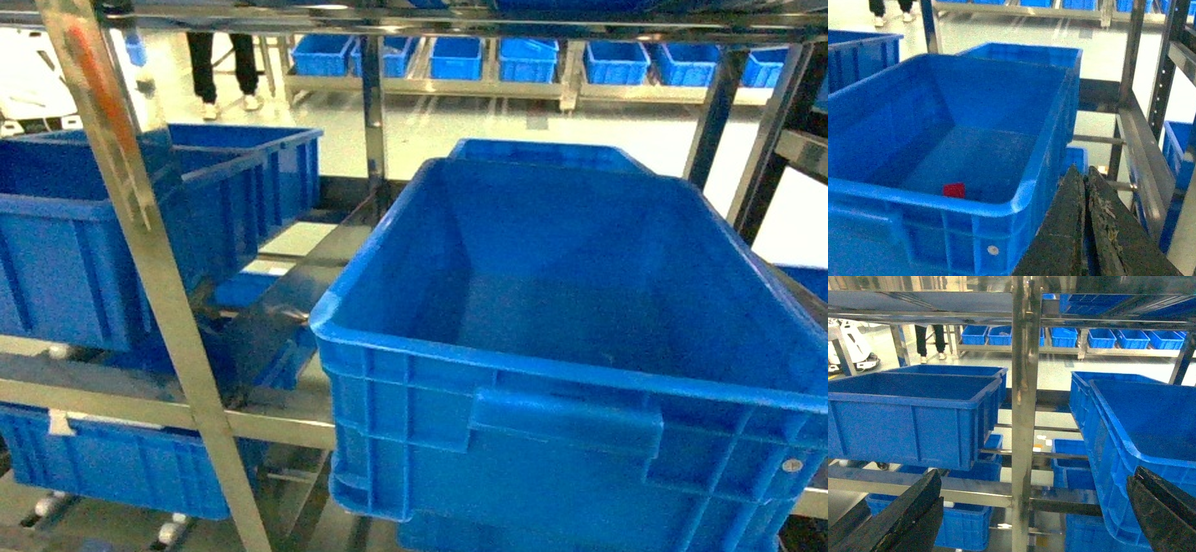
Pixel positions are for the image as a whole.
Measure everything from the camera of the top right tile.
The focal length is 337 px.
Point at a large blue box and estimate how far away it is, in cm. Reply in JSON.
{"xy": [1029, 166], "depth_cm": 33.1}
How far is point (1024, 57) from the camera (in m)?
1.109
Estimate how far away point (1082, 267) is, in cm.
7.7
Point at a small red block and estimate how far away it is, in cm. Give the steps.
Location: (954, 189)
Endpoints: (943, 190), (964, 190)
Size in pixels = 964 - 943 = 21 px
Real size ≈ 3.2 cm
Distance = focal length · real size / size in pixels = 337 · 3.2 / 21 = 51.4 cm
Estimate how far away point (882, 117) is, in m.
0.581
